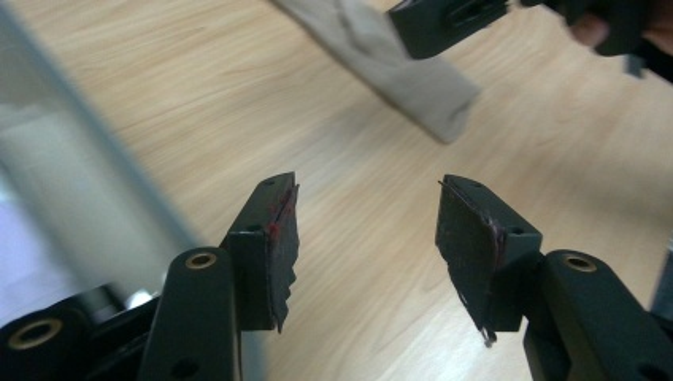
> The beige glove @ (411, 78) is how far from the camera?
Maybe 32.5 cm.
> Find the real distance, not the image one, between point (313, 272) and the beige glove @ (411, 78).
approx 21.0 cm
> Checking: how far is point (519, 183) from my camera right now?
Roughly 28.2 cm from the viewpoint.
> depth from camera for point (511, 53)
About 38.0 cm from the camera.
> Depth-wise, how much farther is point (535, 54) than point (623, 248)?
It's 12.2 cm deeper.
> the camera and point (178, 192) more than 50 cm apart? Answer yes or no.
No
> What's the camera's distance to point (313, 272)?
Maybe 21.2 cm.
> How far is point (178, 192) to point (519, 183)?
It comes to 26.0 cm.
